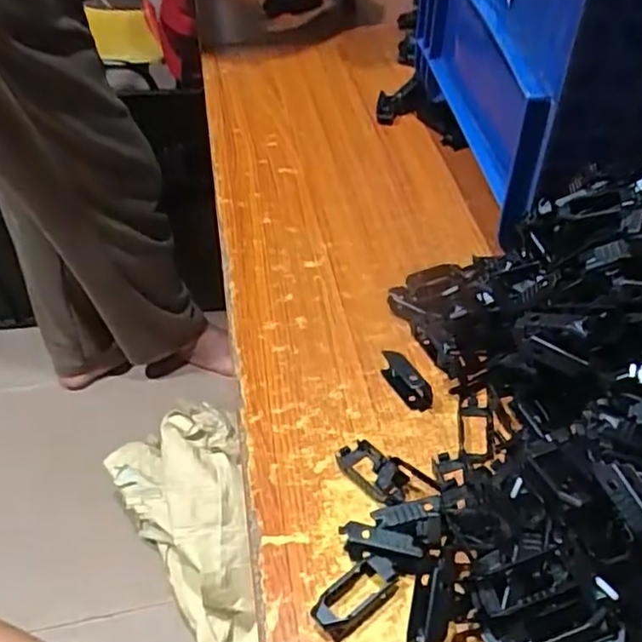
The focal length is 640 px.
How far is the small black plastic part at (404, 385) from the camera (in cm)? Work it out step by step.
Edges: (382, 352), (430, 408)
Real size: about 5.2 cm
Size in pixels = sqrt((430 - 382)^2 + (408 - 352)^2) = 74 px
Depth = focal length * real size / size in pixels = 640 * 5.2 / 74 = 45.0 cm
